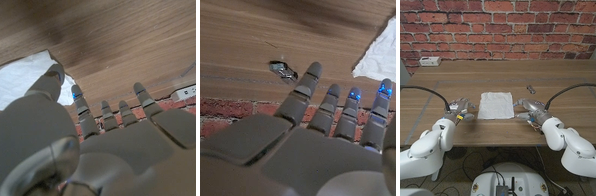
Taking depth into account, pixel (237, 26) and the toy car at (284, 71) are 11 centimeters apart.
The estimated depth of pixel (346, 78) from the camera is 37 centimeters.
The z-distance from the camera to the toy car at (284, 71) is 34 centimeters.
